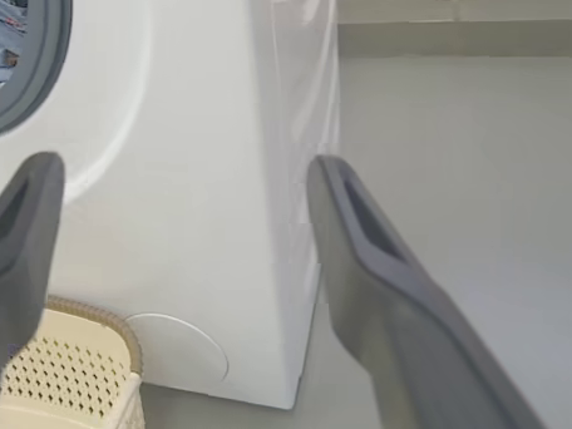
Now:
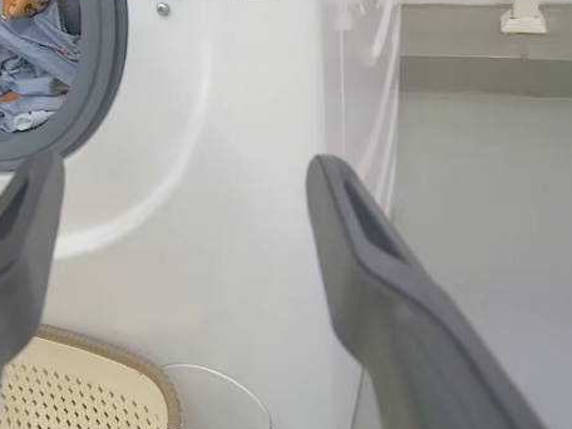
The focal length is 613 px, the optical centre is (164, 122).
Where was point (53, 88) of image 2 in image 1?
[4, 59]
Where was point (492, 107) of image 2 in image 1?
[429, 69]
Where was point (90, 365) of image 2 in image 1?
[56, 324]
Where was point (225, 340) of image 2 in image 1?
[180, 287]
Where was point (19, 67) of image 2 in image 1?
out of view
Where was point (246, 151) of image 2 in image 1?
[188, 103]
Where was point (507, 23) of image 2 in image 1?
out of view
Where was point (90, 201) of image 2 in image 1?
hidden
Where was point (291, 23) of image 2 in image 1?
out of view
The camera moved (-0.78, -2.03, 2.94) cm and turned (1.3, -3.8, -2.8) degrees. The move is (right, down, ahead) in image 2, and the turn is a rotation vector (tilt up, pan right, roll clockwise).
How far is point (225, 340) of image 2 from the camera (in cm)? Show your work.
In image 1: (180, 287)
Lens distortion: small
Corrected for the turn = (180, 287) rotated by (-1.3, 3.8, 2.8) degrees = (213, 304)
Parallax in y = 304 - 340 = -36 px
Pixels from centre = 304 - 122 = 182 px
Depth = (focal length * move down - pixels from centre * move ahead) / parallax = (613 * (-2.03) - 182 * 2.94) / (-36) = (-1244.39 - 535.08) / (-36) = -1779.47 / (-36) = 49.4 cm
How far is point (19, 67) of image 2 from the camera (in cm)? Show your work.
In image 1: out of view, so can't triangulate
Depth by eye: about 55.2 cm
